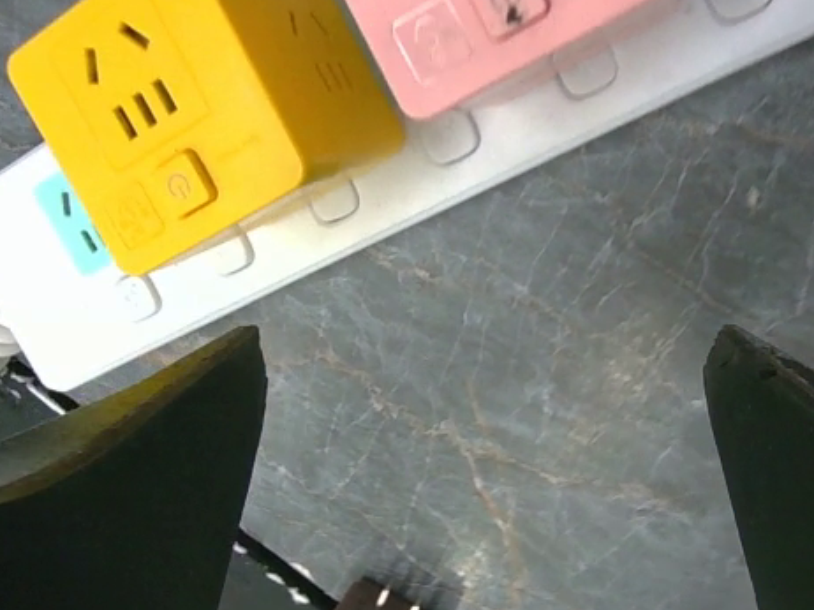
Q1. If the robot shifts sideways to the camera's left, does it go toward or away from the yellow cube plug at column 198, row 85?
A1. toward

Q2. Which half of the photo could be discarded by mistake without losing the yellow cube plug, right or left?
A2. right

